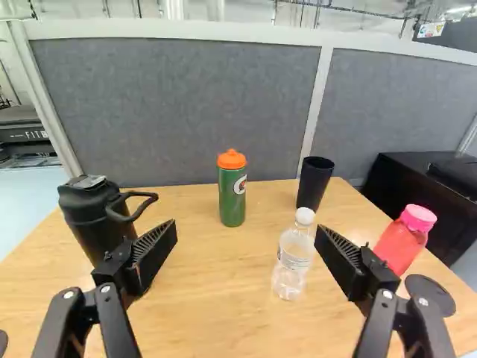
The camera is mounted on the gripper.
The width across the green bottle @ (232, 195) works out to 7.1 centimetres.
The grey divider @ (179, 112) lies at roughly 59.5 centimetres from the camera.
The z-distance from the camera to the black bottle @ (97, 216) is 23.5 centimetres.
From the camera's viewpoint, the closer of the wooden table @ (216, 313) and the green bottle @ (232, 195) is the wooden table.
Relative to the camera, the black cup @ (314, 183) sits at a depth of 51.2 centimetres.
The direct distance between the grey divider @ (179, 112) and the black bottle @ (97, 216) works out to 46.3 centimetres.
